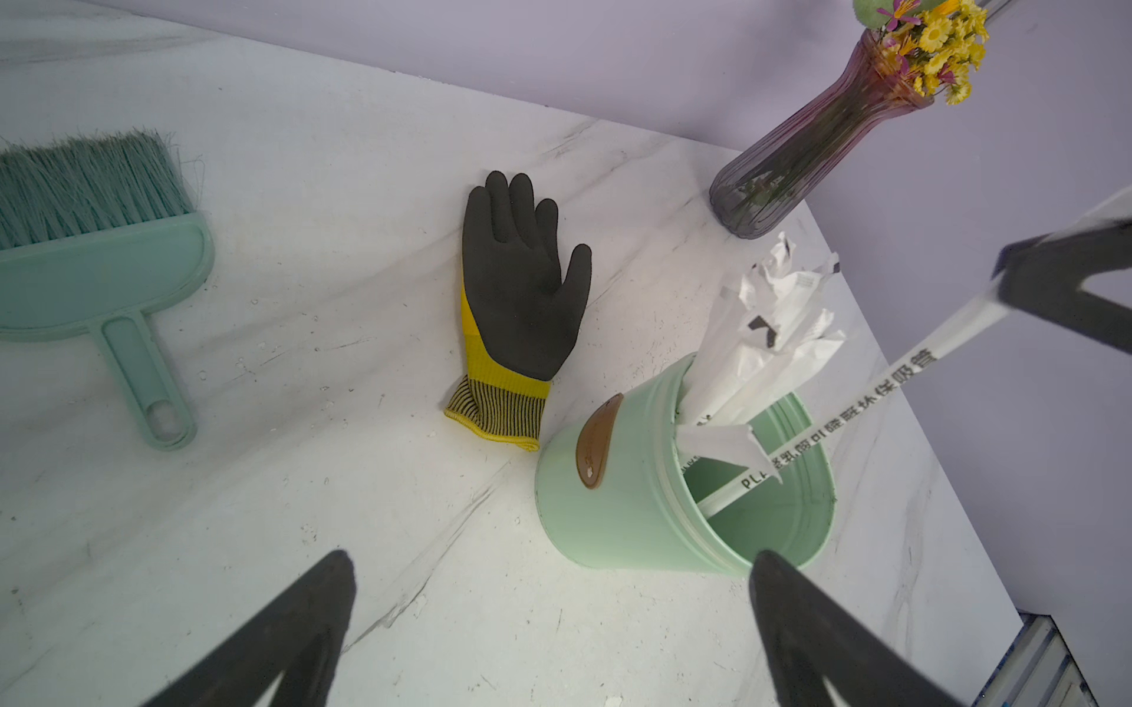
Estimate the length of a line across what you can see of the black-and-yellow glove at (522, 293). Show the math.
Actual size ≈ 22.2 cm
Opposite edges: (508, 441), (532, 192)
Size in pixels = √((532 - 508)² + (441 - 192)²) = 250 px
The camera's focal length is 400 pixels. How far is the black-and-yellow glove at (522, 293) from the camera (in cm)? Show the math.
Depth = focal length · actual size / size in pixels = 400 · 22.2 / 250 = 35.5 cm
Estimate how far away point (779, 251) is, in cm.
13.6
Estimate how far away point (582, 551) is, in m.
0.27
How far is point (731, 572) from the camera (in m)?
0.18
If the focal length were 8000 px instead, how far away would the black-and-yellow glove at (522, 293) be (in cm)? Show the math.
Depth = focal length · actual size / size in pixels = 8000 · 22.2 / 250 = 710.4 cm
